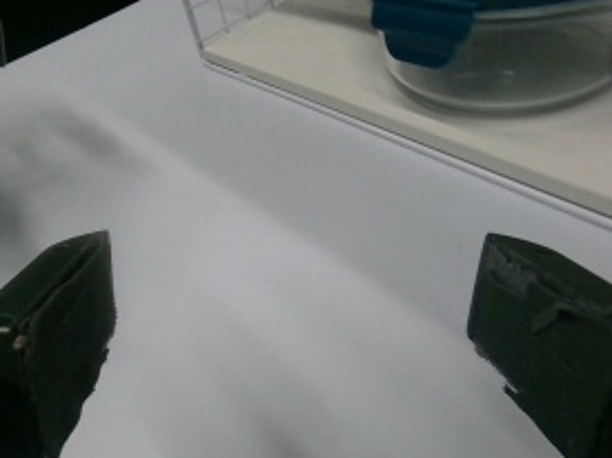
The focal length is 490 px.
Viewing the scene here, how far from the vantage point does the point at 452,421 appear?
0.558ft

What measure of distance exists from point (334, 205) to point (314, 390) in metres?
0.102

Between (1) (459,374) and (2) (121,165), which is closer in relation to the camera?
(1) (459,374)

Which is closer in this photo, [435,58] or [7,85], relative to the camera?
[435,58]

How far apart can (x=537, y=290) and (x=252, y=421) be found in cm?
12.8

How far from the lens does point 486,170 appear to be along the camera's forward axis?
0.823ft

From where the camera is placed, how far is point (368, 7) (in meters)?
0.379

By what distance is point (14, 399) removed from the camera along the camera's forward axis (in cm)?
6.0

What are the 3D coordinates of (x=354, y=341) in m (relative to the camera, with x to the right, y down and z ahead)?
(0.019, 0.045, 0.196)

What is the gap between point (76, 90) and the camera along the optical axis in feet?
1.309

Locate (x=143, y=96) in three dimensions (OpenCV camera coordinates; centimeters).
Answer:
(-12.9, -10.5, 37.1)

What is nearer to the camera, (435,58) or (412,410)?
(412,410)

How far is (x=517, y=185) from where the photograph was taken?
0.241m

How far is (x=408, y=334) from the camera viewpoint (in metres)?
0.196

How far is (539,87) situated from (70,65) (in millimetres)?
397

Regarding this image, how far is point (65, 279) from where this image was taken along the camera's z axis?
7.2 cm

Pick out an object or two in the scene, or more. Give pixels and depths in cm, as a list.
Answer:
- bowl (517, 50): 24.0 cm

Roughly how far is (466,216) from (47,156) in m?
0.281
